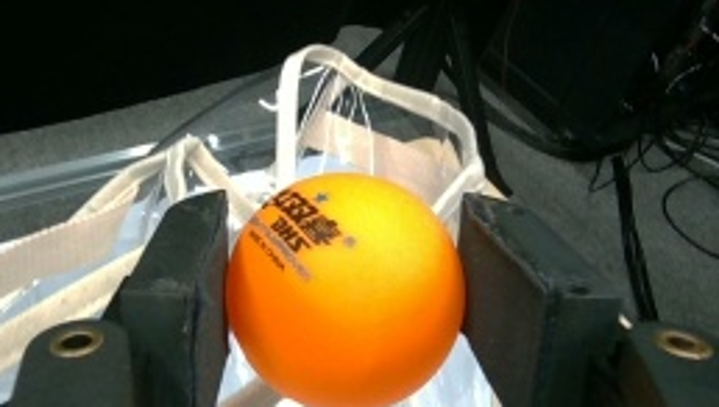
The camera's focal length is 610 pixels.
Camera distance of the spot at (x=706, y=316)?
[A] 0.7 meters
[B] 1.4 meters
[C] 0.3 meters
[B] 1.4 meters

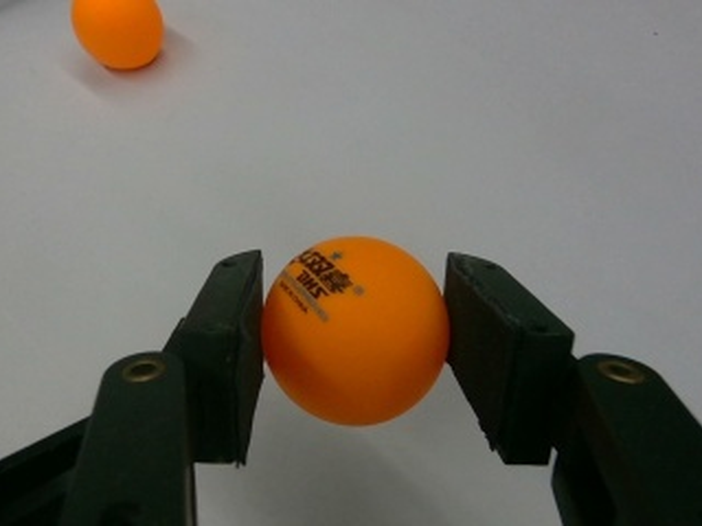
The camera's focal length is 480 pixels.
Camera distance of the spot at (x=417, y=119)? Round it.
0.2 meters

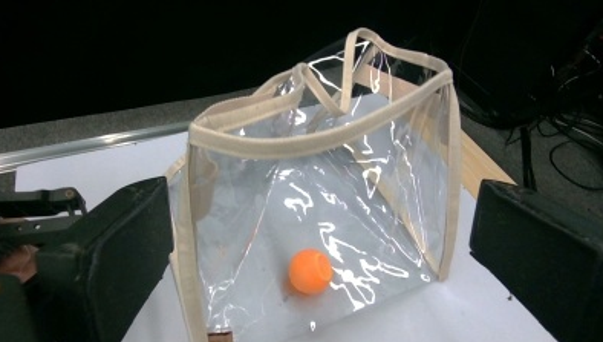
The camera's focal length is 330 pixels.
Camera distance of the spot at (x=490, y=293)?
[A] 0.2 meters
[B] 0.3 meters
[B] 0.3 meters

